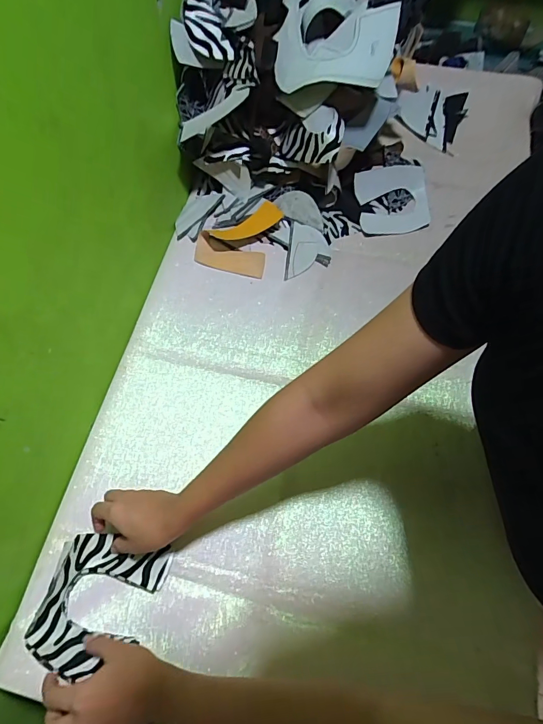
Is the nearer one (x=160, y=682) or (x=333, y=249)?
(x=160, y=682)

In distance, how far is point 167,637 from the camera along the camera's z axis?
1.522ft

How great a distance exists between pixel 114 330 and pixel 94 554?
0.292 meters

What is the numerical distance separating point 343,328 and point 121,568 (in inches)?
17.46

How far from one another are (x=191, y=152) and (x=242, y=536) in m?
0.610

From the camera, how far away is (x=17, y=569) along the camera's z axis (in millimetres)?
470

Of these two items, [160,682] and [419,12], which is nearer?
[160,682]

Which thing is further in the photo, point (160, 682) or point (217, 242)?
point (217, 242)

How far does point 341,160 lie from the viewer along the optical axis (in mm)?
657

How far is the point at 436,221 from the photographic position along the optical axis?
2.339 ft

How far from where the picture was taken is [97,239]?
510 mm

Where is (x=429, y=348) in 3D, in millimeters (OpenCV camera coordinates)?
(112, -10, 285)

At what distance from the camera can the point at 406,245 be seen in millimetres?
690

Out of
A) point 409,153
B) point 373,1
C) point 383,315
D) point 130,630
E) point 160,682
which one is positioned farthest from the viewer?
point 409,153

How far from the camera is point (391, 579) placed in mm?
491

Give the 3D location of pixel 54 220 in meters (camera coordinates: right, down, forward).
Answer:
(-0.234, -0.152, 0.431)

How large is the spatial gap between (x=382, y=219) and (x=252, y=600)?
0.628 metres

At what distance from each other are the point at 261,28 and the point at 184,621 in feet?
2.630

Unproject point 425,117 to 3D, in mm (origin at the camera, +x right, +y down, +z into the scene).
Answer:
(306, -485, 794)

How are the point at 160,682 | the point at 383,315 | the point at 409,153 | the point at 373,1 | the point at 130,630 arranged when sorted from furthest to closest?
the point at 409,153 > the point at 373,1 > the point at 130,630 > the point at 160,682 > the point at 383,315

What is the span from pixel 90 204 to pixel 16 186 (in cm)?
10.4

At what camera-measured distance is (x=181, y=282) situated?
2.170 ft

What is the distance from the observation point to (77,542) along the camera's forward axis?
0.499 meters
